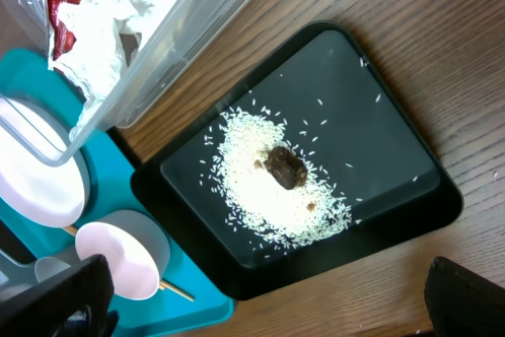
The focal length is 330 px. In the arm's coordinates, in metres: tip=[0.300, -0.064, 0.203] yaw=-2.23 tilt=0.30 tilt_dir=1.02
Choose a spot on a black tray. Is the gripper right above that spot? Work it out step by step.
Black tray: at (315, 69)
Where the gripper would land: (341, 89)
Gap right in the picture ≈ -0.023 m
Gap up in the picture ≈ 0.015 m
Picture right, in the arm's axes = (cos(yaw), sin(yaw)) = (cos(-2.23), sin(-2.23)) = (-0.612, -0.790)
Picture up, in the arm's axes = (-sin(yaw), cos(yaw)) = (0.790, -0.612)
Move = gap right * picture right + gap up * picture up = -0.023 * (-0.612, -0.790) + 0.015 * (0.790, -0.612) = (0.026, 0.009) m
Target = tip + move = (0.300, -0.064) + (0.026, 0.009) = (0.326, -0.055) m
Distance to move = sqrt(0.026^2 + 0.009^2) = 0.028 m
Lined up (within 0.02 m)? 0.028 >= 0.02, so no
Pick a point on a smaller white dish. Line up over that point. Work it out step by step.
Smaller white dish: at (124, 237)
Where the gripper would land: (341, 89)
Gap right in the picture ≈ -0.222 m
Gap up in the picture ≈ -0.179 m
Picture right, in the arm's axes = (cos(yaw), sin(yaw)) = (cos(-2.23), sin(-2.23)) = (-0.612, -0.790)
Picture up, in the arm's axes = (-sin(yaw), cos(yaw)) = (0.790, -0.612)
Move = gap right * picture right + gap up * picture up = -0.222 * (-0.612, -0.790) + (-0.179) * (0.790, -0.612) = (-0.006, 0.285) m
Target = tip + move = (0.300, -0.064) + (-0.006, 0.285) = (0.294, 0.221) m
Distance to move = sqrt((-0.006)^2 + 0.285^2) = 0.285 m
Lined up before moving (within 0.02 m)? 0.285 >= 0.02, so no
